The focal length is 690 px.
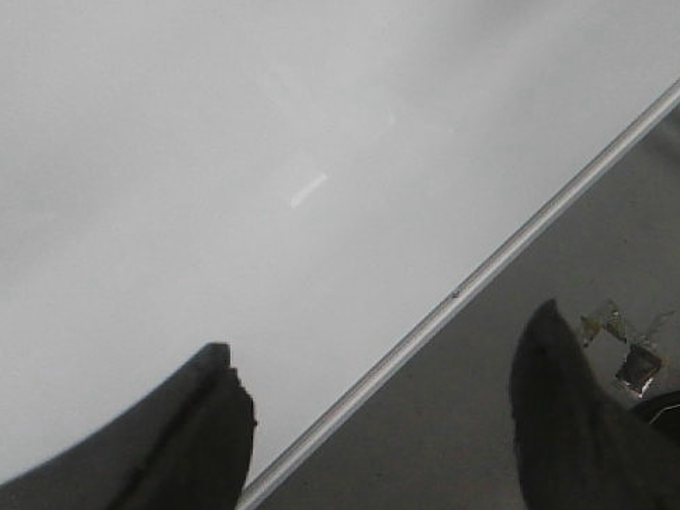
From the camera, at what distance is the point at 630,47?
1.395ft

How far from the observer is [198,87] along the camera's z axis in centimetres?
30.0

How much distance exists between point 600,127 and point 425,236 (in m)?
0.146

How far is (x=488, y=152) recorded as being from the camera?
0.404 meters

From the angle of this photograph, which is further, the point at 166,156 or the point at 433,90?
the point at 433,90

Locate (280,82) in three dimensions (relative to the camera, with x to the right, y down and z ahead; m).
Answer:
(-0.027, -0.080, 0.318)

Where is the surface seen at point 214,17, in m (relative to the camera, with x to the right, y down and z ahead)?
(-0.052, -0.099, 0.291)

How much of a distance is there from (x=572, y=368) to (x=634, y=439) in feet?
0.058

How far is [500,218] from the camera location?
435 mm

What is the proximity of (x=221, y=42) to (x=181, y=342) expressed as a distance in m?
0.148

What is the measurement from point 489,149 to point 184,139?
185 mm

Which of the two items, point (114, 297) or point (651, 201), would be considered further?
point (651, 201)

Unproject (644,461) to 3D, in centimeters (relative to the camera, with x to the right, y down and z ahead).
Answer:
(3.6, 2.4, 8.0)

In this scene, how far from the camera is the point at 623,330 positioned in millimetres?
1113

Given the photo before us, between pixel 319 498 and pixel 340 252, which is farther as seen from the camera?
pixel 319 498

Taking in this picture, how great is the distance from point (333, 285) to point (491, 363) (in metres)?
0.793

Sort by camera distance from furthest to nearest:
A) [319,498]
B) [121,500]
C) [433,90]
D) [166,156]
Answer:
1. [319,498]
2. [433,90]
3. [166,156]
4. [121,500]

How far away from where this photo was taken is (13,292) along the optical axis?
30.0cm

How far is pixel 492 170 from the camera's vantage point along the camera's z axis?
1.355ft

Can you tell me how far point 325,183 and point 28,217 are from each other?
0.137 metres

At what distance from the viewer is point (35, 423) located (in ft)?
1.086

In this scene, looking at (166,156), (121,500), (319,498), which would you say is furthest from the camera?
(319,498)

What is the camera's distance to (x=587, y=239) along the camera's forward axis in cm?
116.3
